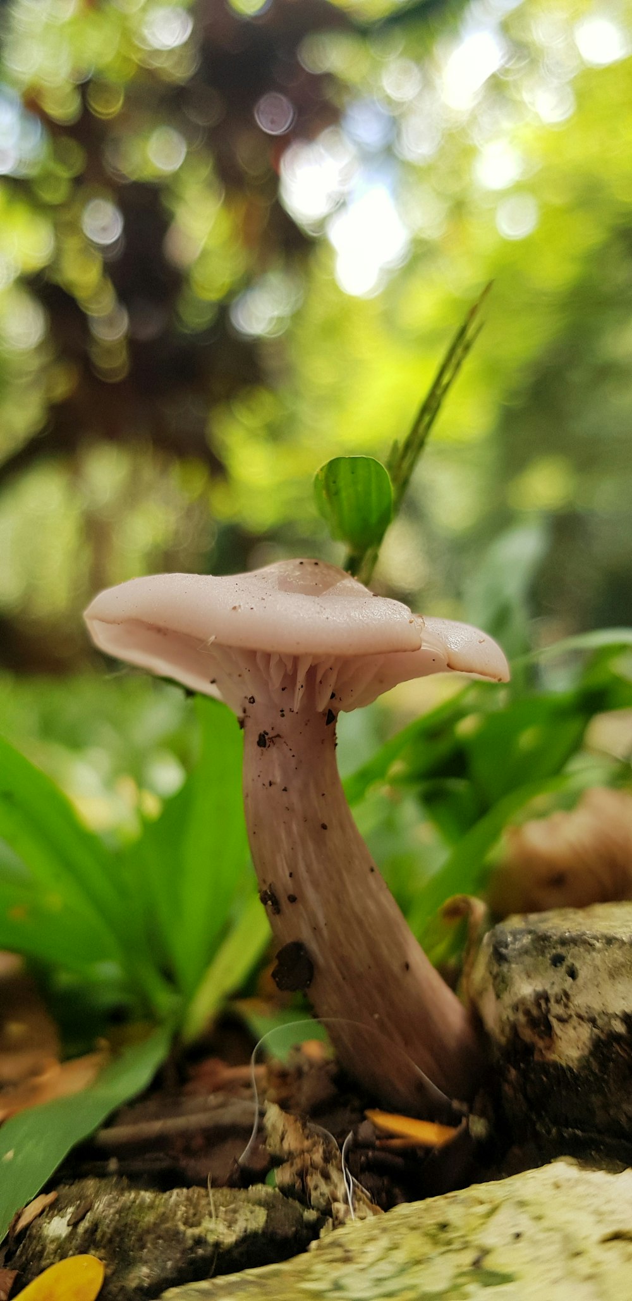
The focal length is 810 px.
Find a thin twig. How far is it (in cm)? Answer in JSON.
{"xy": [425, 422], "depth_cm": 12.4}
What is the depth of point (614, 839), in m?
0.14
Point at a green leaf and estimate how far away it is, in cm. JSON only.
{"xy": [208, 845], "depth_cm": 14.3}
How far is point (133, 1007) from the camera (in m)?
0.15
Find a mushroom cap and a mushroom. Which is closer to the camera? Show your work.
Mushroom cap: pixel (280, 626), depth: about 8.6 cm
Mushroom: pixel (301, 794), depth: about 10.8 cm
Depths: 8.6 < 10.8
Answer: mushroom cap
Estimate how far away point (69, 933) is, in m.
0.14
